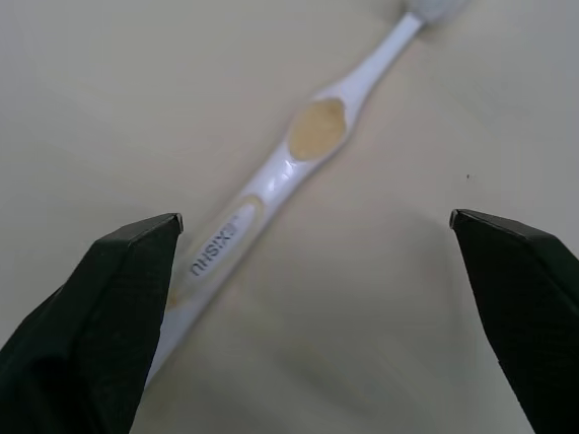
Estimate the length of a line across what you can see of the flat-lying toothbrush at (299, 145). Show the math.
Physical size: about 1.4 cm
Endpoints: (286, 135), (321, 164)
Size in the image = sqrt((321 - 286)^2 + (164 - 135)^2) = 45 px
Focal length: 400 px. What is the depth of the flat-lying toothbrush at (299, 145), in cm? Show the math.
Distance from the camera = focal length * physical size / size in the image = 400 * 1.4 / 45 = 12.4 cm
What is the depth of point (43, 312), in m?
0.058
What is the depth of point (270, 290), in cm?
10.9
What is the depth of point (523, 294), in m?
0.071
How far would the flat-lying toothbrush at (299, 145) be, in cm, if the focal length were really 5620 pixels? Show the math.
Distance from the camera = focal length * physical size / size in the image = 5620 * 1.4 / 45 = 174.8 cm
